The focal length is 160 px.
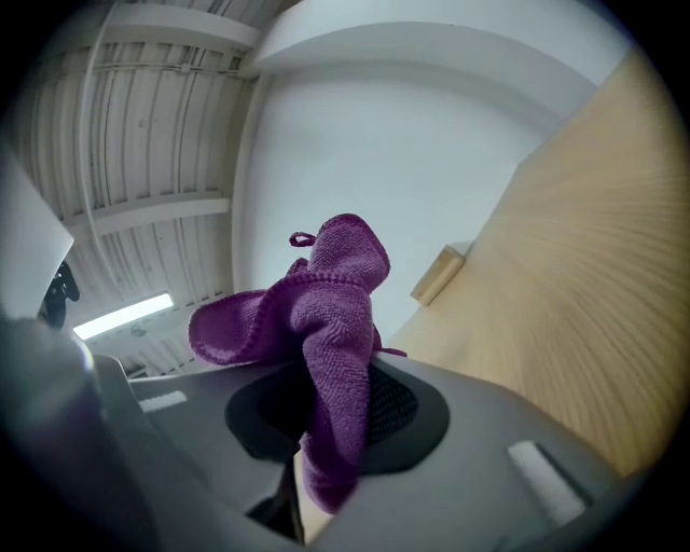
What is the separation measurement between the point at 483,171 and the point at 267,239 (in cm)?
144.3

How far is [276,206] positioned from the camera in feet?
3.670

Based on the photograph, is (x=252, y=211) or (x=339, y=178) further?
(x=252, y=211)

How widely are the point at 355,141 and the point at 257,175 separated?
3.117 ft

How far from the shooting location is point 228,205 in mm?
1355

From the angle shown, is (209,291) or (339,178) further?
(209,291)

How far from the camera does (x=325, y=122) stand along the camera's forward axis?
708 mm

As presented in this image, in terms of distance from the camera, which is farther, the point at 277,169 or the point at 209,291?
the point at 209,291

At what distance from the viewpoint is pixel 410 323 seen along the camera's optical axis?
63.9 centimetres

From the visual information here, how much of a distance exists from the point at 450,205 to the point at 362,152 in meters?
0.454

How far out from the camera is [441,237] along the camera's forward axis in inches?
22.95

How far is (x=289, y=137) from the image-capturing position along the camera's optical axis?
871 millimetres

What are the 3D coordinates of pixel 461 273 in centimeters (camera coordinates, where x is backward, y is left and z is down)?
(-43.0, -35.6, 1.1)

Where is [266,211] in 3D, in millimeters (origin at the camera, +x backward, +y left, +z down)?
(-1208, 620, -467)

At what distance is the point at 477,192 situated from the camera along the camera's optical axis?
459 millimetres

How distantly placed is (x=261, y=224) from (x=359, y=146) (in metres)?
1.035

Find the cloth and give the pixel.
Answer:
[329,357]

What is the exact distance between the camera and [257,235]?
1.390m
